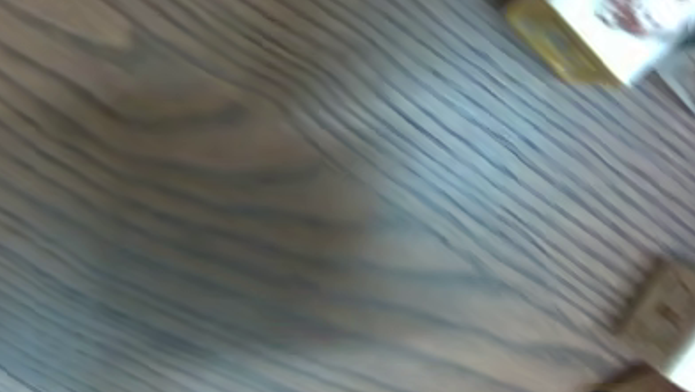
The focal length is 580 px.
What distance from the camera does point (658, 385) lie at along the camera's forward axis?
0.644ft

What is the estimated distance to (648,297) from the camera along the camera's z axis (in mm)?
198

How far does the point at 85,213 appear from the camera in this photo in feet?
0.57

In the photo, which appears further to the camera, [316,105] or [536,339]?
[536,339]

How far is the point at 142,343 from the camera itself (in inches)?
7.24

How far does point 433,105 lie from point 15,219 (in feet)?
0.45

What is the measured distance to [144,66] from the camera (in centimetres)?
16.8

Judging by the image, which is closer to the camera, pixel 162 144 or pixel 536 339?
pixel 162 144

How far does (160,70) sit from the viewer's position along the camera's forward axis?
0.17 metres

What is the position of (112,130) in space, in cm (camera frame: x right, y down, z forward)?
(-7.2, -2.0, 17.0)

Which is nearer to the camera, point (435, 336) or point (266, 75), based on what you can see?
point (266, 75)

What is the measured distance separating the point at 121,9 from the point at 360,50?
72 mm

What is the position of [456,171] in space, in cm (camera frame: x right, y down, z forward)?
(3.3, -0.7, 18.6)

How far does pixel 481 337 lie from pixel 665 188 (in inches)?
2.89

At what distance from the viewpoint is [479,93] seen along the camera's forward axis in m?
0.18

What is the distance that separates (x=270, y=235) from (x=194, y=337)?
4.4 centimetres

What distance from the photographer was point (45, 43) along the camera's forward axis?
0.536 feet

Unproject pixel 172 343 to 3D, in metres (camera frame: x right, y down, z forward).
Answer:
(-0.058, 0.049, 0.185)

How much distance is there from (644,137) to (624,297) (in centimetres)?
5.2

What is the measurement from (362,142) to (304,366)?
3.03 inches

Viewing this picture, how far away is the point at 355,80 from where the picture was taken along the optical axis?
0.581ft
